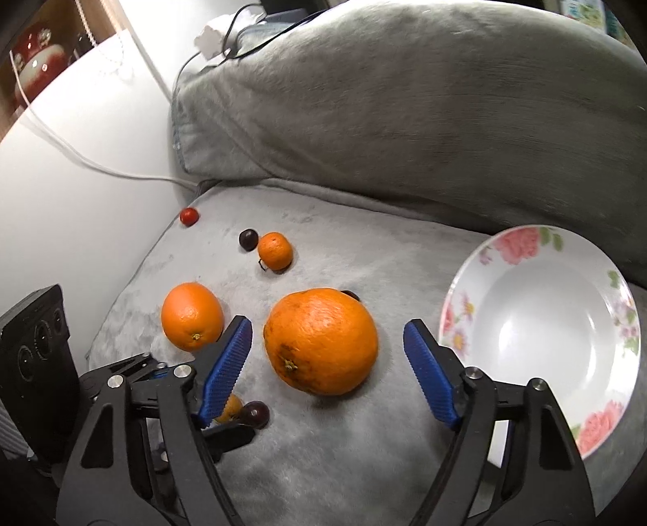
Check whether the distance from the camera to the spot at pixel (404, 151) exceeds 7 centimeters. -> Yes
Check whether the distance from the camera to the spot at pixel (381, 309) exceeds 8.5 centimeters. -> Yes
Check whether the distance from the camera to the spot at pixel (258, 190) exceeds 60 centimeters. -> No
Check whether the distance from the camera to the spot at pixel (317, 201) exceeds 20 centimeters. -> Yes
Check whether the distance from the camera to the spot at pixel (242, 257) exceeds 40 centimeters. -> No
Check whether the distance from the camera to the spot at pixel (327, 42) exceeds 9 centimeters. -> Yes
